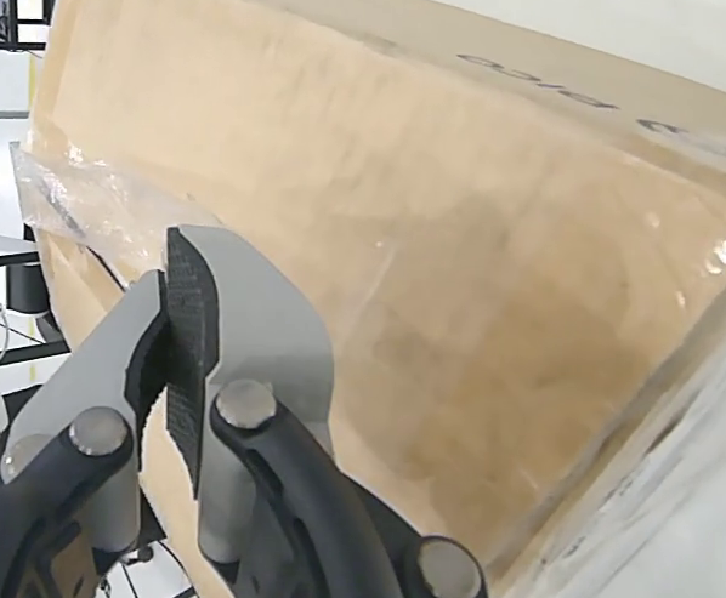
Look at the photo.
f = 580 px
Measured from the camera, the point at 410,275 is 5.5 in away.
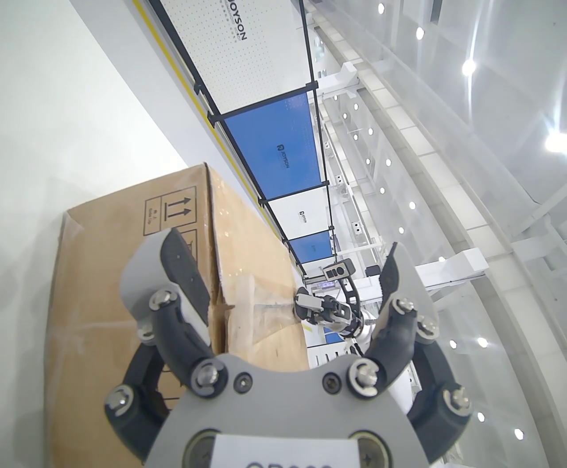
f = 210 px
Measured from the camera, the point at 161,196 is 6.6 in away.
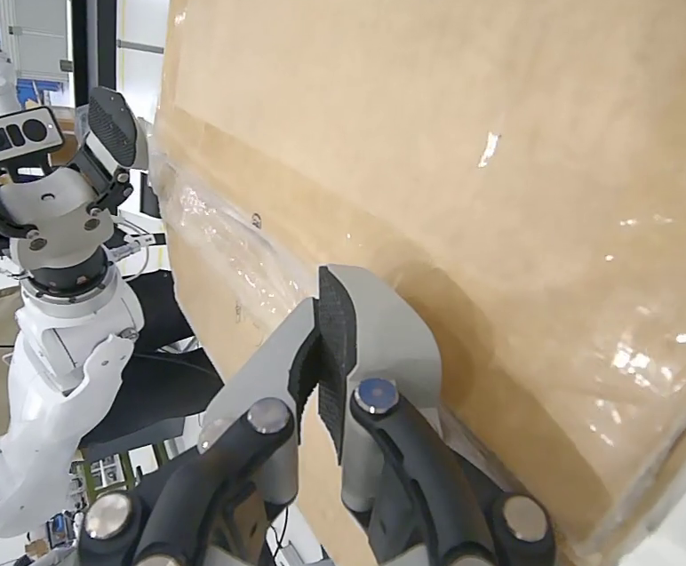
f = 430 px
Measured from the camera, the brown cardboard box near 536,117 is 3.8 in away.
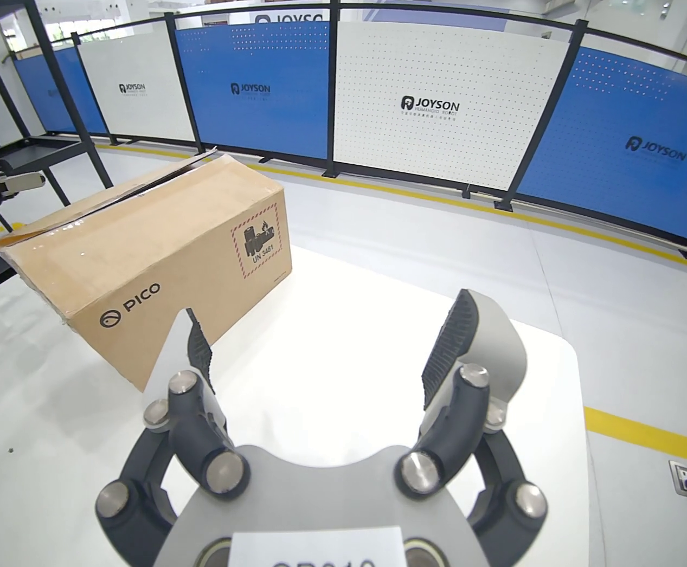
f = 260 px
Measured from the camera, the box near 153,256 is 10.3 in away.
